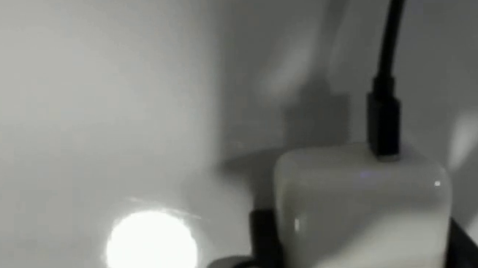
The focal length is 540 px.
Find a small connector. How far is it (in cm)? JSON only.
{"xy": [384, 113], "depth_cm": 13.9}
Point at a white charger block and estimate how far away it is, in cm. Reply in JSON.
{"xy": [362, 207], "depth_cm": 13.8}
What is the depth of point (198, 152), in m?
0.16
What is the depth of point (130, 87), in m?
0.16
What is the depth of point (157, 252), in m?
0.18
